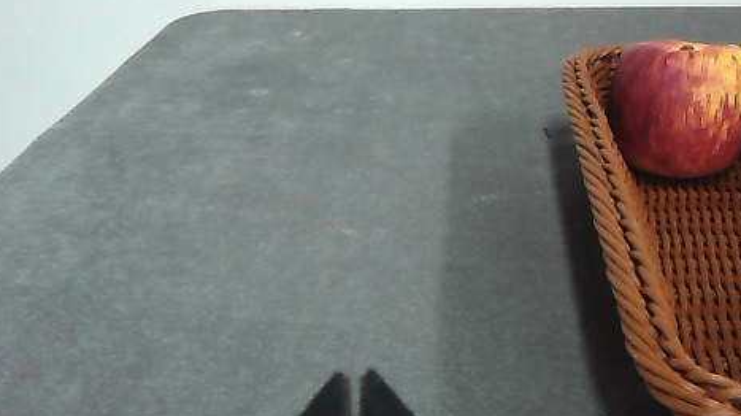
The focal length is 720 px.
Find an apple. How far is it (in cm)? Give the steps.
Position in the image: (681, 99)
Edge pixels: (674, 177), (688, 41)
Size in pixels = √((688 - 674)² + (177 - 41)²) = 137 px
True size ≈ 6.8 cm
Distance = focal length · true size / size in pixels = 720 · 6.8 / 137 = 35.7 cm
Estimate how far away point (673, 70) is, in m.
0.35
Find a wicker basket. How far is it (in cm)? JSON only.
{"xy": [716, 270], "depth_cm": 31.9}
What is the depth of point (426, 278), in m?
0.34
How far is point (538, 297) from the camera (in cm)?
32.5
